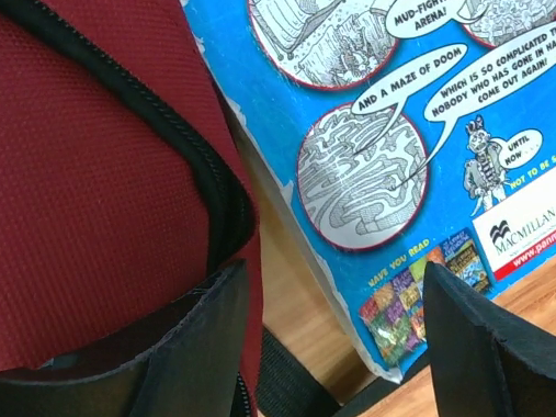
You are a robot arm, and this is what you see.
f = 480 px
The Euclidean distance from the black zipper located at <144, 112> to the point at <337, 29> measures 5.9 centimeters.
The black zipper located at <144, 112> sits 11.4 centimeters from the camera.
The point at <179, 322> and the point at <331, 71> are 8.2 centimeters apart.
In this image, the depth of the point at <382, 279> is roughly 15.5 centimeters.
The depth of the point at <179, 322> is 9.6 centimeters.
